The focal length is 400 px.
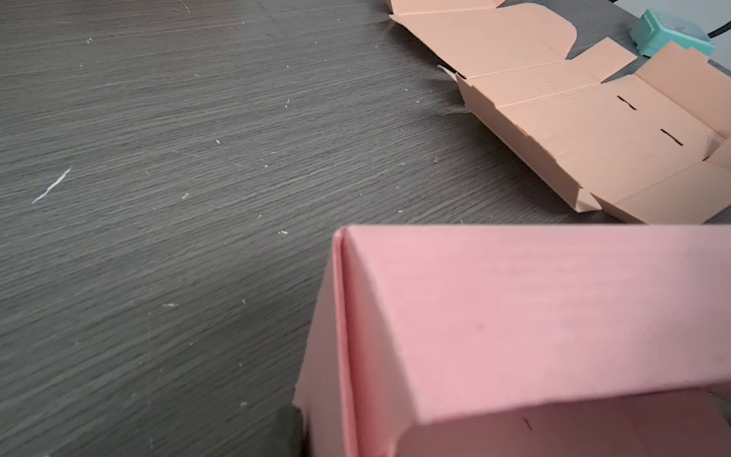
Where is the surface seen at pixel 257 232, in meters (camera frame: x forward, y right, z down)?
(0.193, -0.054, 0.002)

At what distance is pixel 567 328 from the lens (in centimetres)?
7.1

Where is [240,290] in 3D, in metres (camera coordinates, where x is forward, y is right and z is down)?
(0.173, -0.056, 0.025)

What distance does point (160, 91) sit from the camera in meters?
0.233

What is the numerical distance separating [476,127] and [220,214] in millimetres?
194

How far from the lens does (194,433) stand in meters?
0.138

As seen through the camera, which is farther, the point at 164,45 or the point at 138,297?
the point at 164,45

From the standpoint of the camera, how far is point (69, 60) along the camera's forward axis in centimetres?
22.8

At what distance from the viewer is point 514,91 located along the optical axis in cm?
33.9

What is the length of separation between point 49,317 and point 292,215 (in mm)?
111

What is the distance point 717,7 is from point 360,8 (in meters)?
0.483

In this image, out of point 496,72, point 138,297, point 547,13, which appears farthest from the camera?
point 547,13

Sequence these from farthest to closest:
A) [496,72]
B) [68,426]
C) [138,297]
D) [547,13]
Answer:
[547,13], [496,72], [138,297], [68,426]

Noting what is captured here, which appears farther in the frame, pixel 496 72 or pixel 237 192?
pixel 496 72

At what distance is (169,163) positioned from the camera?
0.202 meters

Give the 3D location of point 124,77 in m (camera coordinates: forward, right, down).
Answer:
(0.231, -0.153, -0.090)

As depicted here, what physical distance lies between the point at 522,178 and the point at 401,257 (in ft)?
0.738

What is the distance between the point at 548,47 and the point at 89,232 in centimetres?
42.6

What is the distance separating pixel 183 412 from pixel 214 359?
0.067 ft

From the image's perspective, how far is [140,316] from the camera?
15.4 centimetres

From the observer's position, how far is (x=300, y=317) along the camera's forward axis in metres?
0.174

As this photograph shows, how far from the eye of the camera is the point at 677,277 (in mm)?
88

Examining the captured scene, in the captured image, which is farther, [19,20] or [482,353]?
[19,20]
